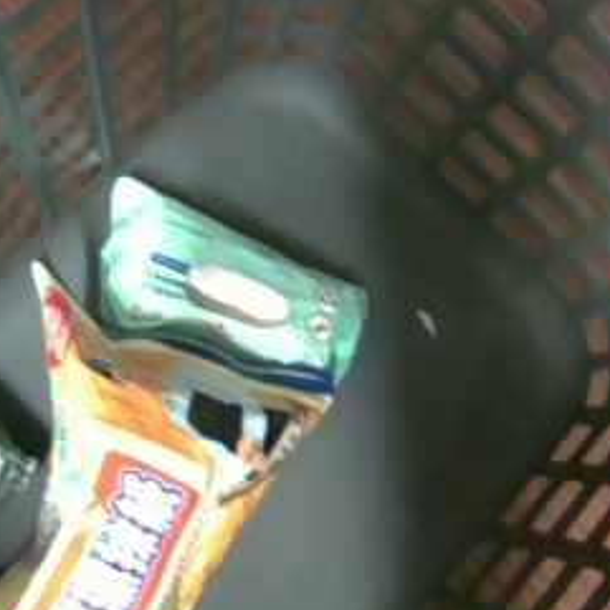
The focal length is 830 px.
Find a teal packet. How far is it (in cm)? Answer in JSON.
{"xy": [198, 284], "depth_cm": 33.7}
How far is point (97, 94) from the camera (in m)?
0.29
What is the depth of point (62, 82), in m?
0.27
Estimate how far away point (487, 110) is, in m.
0.32
